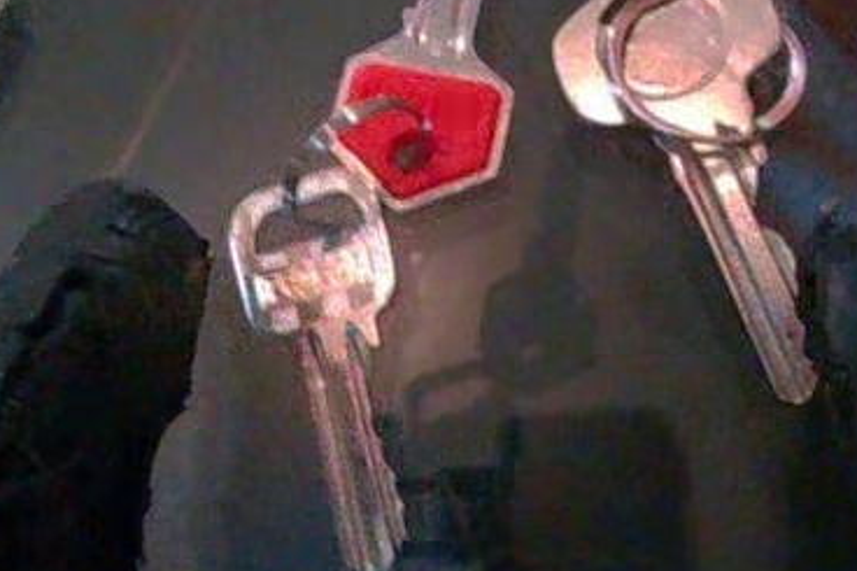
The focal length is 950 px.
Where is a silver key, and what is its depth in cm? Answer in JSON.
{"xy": [317, 290], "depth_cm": 11.6}
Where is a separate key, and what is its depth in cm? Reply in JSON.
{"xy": [422, 157], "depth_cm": 12.0}
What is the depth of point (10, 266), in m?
0.083
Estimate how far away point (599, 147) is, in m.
0.133
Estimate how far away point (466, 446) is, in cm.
12.3
